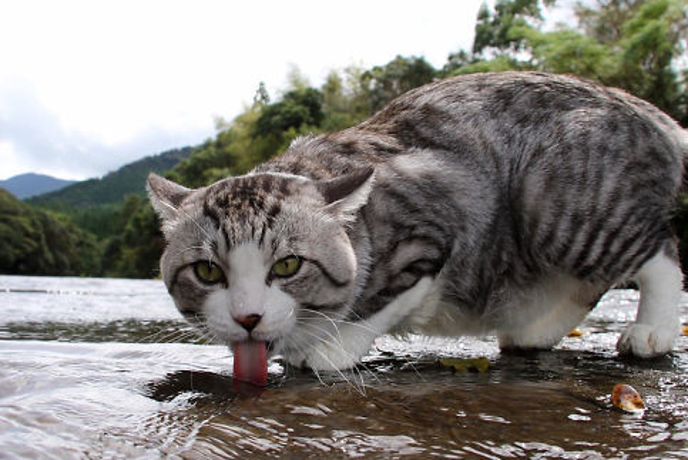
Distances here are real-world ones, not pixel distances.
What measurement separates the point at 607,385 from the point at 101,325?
3759mm

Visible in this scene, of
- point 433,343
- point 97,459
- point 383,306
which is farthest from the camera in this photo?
point 433,343

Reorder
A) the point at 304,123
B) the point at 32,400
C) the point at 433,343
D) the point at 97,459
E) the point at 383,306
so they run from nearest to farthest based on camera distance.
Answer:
the point at 97,459 → the point at 32,400 → the point at 383,306 → the point at 433,343 → the point at 304,123

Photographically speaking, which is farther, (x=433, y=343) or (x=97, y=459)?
(x=433, y=343)

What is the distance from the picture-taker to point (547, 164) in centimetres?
361

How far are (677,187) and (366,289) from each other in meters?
1.96

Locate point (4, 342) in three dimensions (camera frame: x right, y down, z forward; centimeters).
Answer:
(-179, 60, 348)

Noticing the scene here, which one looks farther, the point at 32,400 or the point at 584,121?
the point at 584,121

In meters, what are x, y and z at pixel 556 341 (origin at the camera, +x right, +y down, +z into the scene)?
(1.22, 0.64, 4.05)

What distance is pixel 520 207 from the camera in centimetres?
363

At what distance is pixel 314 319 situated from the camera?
2.97 metres

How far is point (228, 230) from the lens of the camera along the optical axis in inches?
108

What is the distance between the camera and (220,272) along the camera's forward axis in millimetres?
2778

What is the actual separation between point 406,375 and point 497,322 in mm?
1028

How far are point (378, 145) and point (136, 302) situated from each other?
18.7 feet

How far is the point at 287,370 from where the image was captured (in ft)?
10.1

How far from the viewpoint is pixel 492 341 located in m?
4.80

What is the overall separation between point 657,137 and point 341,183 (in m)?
1.91

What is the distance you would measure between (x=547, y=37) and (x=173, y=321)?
20.7m

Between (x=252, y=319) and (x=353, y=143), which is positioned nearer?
(x=252, y=319)

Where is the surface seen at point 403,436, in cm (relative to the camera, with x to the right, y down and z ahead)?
(15, 52, 175)

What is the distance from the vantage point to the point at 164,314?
655cm

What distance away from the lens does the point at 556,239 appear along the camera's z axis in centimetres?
357
